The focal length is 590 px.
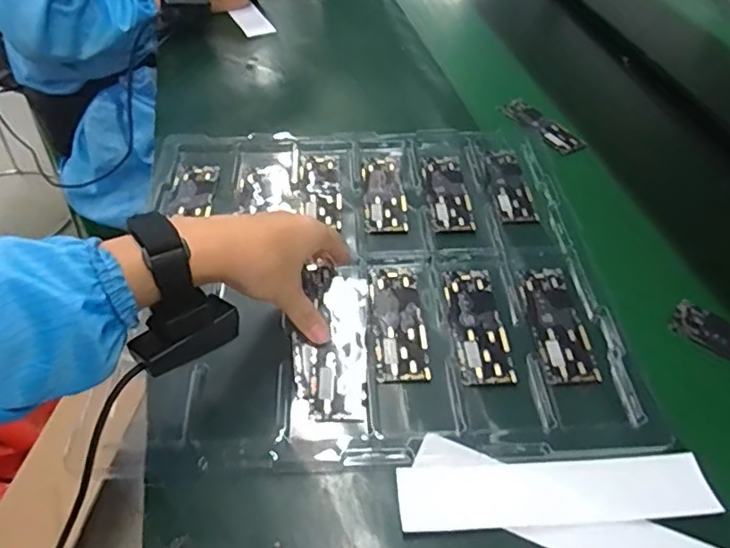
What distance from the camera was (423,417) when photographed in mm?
450

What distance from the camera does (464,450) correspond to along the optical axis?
0.434 metres

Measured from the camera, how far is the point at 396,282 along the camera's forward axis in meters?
0.547

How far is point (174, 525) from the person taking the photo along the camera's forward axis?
1.301 ft

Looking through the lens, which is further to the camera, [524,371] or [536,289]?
[536,289]

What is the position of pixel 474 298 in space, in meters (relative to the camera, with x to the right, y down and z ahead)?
(0.099, 0.022, 0.536)

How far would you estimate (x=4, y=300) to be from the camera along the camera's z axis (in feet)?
1.043

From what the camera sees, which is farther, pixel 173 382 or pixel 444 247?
pixel 444 247

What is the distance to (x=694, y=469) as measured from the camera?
423mm

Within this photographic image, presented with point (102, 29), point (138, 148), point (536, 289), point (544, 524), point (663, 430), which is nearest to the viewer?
point (544, 524)

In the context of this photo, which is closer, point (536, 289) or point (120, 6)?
point (536, 289)

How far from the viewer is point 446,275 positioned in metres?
0.555

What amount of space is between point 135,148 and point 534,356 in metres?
0.688

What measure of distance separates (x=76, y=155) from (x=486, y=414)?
83.2 centimetres

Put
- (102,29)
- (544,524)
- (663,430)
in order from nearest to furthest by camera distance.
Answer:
(544,524) → (663,430) → (102,29)

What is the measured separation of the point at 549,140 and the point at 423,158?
0.174m

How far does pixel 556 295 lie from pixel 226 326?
0.976ft

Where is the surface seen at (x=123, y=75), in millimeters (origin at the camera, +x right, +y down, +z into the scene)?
(-368, -302, 897)

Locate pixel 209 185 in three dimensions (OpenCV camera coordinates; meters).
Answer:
(-0.171, -0.097, 0.646)

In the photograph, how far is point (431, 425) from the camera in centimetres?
44.5

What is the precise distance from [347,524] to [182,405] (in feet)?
0.494

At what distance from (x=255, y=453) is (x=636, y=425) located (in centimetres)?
28.7

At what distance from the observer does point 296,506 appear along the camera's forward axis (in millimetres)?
410
